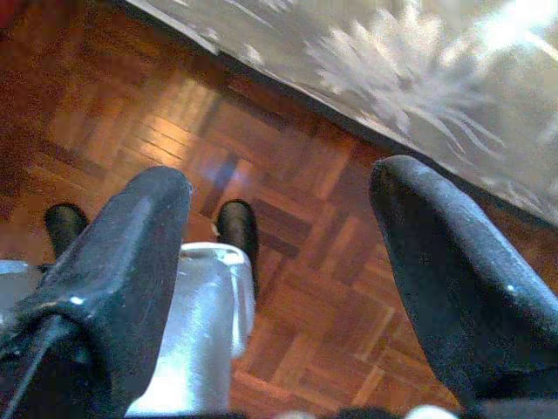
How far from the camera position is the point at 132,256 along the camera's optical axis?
61mm

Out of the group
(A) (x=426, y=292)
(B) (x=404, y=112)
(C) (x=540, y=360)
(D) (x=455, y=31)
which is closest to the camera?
(C) (x=540, y=360)

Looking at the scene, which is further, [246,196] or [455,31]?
[246,196]

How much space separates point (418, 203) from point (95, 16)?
69.5 cm

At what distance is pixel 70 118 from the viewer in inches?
24.30

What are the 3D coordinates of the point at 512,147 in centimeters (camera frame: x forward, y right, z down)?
(31.2, 21.1, -5.3)

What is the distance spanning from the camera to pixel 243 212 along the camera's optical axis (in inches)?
25.00

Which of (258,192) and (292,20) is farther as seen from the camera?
(258,192)

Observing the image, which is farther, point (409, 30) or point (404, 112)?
point (404, 112)

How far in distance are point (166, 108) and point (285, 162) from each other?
0.234m

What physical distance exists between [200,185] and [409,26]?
0.482 meters

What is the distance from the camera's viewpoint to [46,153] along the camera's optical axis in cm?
62.6

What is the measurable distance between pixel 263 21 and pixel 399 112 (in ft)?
0.519

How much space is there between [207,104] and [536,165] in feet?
1.623

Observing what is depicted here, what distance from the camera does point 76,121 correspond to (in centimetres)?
61.9

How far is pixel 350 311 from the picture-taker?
0.707 m

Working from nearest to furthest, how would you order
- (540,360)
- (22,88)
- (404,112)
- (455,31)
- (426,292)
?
(540,360), (426,292), (455,31), (404,112), (22,88)

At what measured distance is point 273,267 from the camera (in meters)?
0.685

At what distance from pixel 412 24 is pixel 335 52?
6.9 centimetres

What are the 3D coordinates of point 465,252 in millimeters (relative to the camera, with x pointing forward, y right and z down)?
(62, 33, 8)

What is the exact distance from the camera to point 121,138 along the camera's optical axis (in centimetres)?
62.7

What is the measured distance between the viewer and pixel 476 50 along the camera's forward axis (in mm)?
235

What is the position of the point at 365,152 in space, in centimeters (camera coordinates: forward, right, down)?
(64.5, 16.2, -9.9)
